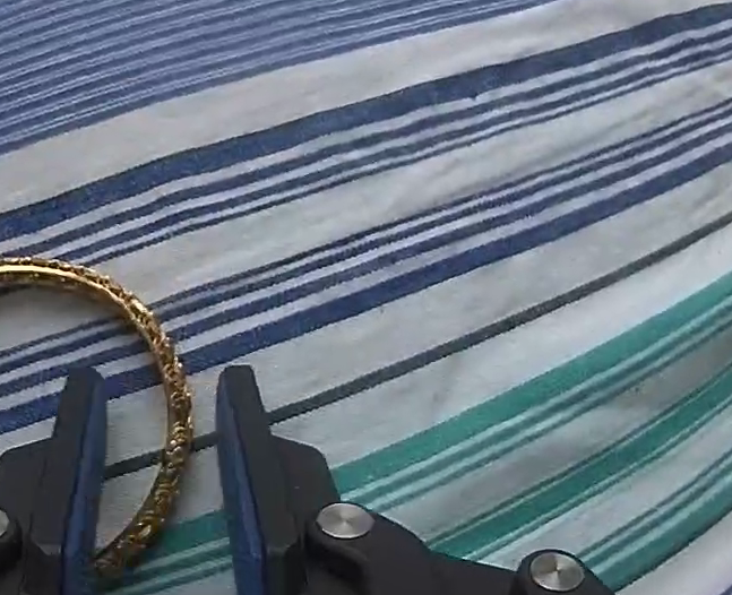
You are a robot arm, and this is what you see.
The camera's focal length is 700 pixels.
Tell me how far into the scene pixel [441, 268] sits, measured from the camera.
approx. 14.8 centimetres

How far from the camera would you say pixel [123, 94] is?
approx. 14.9 centimetres

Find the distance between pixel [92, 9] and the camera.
approx. 15.7 centimetres

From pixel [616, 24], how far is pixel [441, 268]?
approx. 9.9 centimetres

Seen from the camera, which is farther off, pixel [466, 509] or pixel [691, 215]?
pixel [691, 215]

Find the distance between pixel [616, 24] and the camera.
approx. 18.5 centimetres

